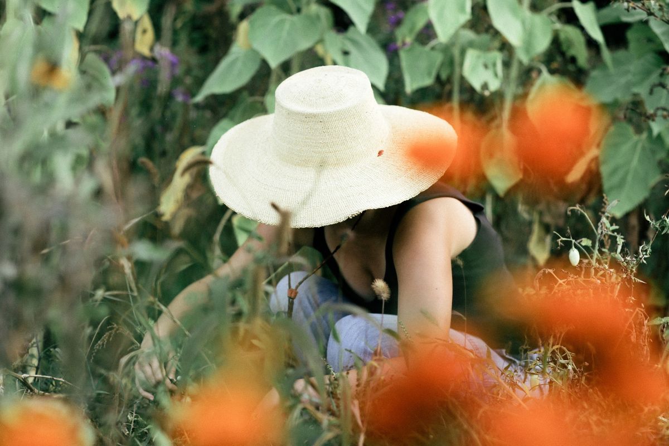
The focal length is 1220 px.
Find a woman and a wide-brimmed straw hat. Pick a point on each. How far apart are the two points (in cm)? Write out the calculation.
Woman: pixel (352, 216), depth ≈ 205.1 cm
Wide-brimmed straw hat: pixel (328, 151), depth ≈ 202.6 cm
Difference in the image plane ≈ 11.4 cm
Depth difference = 205.1 - 202.6 = 2.5 cm
Straight-line distance = sqrt(difference in the image plane^2 + depth difference^2) = sqrt(11.4^2 + 2.5^2) = 11.7 cm
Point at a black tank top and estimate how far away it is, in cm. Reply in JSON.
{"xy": [466, 270], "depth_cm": 221.1}
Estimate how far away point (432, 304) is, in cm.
194.8
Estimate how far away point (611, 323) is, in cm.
164.6
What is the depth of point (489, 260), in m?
2.214
